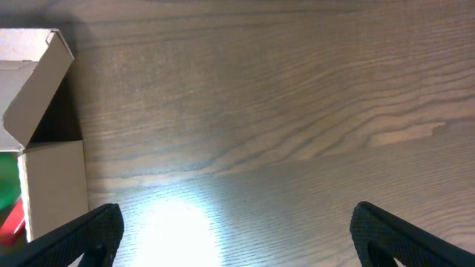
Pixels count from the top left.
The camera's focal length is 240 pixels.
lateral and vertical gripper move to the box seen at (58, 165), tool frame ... 8 in left / 3 in down
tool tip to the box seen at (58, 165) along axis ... 6 in
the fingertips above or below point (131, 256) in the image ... above
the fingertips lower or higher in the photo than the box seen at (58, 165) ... lower
